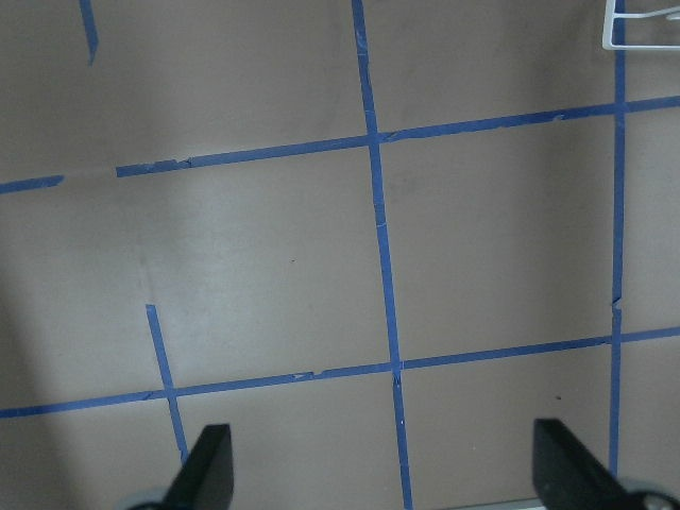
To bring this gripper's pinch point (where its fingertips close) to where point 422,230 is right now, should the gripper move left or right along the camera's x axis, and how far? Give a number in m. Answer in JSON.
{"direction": "right", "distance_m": 0.069}

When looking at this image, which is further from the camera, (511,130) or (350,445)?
(350,445)

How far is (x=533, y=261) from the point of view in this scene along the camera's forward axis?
20.03 inches

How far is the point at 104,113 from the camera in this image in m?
0.466

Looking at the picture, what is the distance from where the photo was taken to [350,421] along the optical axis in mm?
551

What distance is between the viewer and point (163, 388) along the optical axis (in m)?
0.536

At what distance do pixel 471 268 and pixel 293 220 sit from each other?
7.41 inches

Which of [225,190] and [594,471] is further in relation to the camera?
[225,190]

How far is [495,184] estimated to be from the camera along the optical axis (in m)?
0.489

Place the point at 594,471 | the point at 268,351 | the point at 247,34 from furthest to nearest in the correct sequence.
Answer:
1. the point at 268,351
2. the point at 247,34
3. the point at 594,471

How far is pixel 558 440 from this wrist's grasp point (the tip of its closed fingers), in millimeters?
55

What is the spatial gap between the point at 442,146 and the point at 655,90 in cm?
20.8

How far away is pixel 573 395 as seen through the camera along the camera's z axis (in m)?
0.547

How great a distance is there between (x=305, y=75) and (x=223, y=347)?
0.289 m

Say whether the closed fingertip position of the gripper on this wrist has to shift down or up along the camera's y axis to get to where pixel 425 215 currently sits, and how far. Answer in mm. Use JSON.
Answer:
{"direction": "up", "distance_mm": 98}

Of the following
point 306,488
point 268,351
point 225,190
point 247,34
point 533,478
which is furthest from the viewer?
point 306,488

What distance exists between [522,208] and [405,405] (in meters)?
0.245

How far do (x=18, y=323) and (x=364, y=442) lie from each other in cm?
39.3

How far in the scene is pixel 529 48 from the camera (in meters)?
0.458

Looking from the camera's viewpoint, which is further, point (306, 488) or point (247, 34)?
point (306, 488)

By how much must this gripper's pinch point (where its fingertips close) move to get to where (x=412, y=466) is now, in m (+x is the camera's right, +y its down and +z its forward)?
(0.069, 0.186, 0.407)

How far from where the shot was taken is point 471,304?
51.9 cm

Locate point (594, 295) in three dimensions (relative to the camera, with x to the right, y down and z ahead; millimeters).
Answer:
(265, 43, 519)

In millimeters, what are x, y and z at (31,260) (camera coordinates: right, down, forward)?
(-315, 6, 499)

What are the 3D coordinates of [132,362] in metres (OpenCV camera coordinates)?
(-0.224, 0.115, 0.528)

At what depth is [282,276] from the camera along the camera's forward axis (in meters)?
0.508

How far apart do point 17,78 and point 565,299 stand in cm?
58.0
